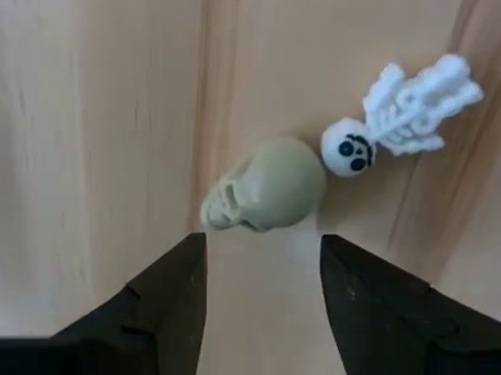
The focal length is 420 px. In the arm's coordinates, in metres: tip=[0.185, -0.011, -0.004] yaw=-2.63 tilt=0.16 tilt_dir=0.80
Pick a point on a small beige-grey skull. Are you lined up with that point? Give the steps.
Small beige-grey skull: at (265, 195)
Going straight down, the gripper lands at: (268, 231)
Error right in the image: about 0.000 m
Error up in the image: about 0.020 m
Image right, in the arm's axes = (cos(yaw), sin(yaw)) = (cos(-2.63), sin(-2.63)) = (-0.872, -0.490)
Image up, in the arm's axes = (-sin(yaw), cos(yaw)) = (0.490, -0.872)
Move = error right * image right + error up * image up = 0.000 * (-0.872, -0.490) + 0.020 * (0.490, -0.872) = (0.010, -0.017) m
Goal = tip + move = (0.185, -0.011) + (0.010, -0.017) = (0.195, -0.028) m
Distance to move = sqrt(0.010^2 + (-0.017)^2) = 0.01972 m
Lined up (within 0.02 m)? 0.01972 < 0.02, so yes
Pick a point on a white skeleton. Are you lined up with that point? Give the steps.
White skeleton: at (407, 103)
Going straight down, the gripper lands at: (268, 231)
Error right in the image: about 0.029 m
Error up in the image: about 0.040 m
Image right, in the arm's axes = (cos(yaw), sin(yaw)) = (cos(-2.63), sin(-2.63)) = (-0.872, -0.490)
Image up, in the arm's axes = (-sin(yaw), cos(yaw)) = (0.490, -0.872)
Move = error right * image right + error up * image up = 0.029 * (-0.872, -0.490) + 0.040 * (0.490, -0.872) = (-0.006, -0.049) m
Goal = tip + move = (0.185, -0.011) + (-0.006, -0.049) = (0.179, -0.060) m
Distance to move = sqrt((-0.006)^2 + (-0.049)^2) = 0.049 m
Lined up (within 0.02 m)? 0.049 >= 0.02, so no
